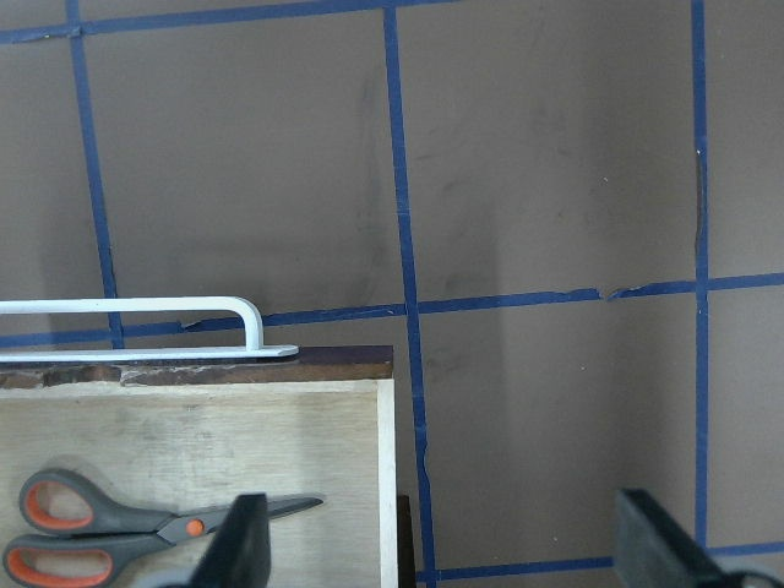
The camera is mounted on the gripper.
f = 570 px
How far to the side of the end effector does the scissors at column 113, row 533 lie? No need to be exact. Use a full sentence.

The side offset from the fingertips to the scissors at column 113, row 533 works out to 0.19 metres left.

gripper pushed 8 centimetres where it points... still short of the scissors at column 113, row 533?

yes

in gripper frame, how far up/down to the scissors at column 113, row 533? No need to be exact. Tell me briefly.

It's 0.11 metres down.

